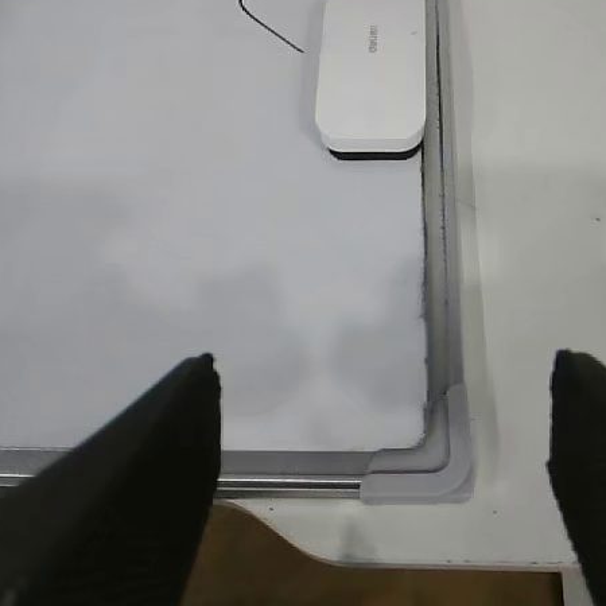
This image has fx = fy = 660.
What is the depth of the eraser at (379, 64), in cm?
38.6
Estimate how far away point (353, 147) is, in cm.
37.0
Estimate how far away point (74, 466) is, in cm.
8.2
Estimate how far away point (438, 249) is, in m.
0.355
